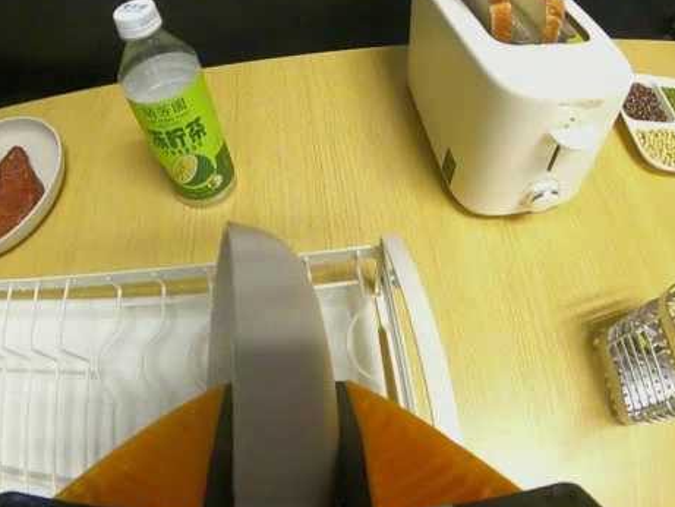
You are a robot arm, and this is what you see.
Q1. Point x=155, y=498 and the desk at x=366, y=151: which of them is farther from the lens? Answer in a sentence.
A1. Of the pair point x=155, y=498 and the desk at x=366, y=151, the one farther out is the desk at x=366, y=151.

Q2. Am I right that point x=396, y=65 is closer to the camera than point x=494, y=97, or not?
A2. no

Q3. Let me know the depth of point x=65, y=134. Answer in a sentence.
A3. The range from the camera to point x=65, y=134 is 46.7 cm.

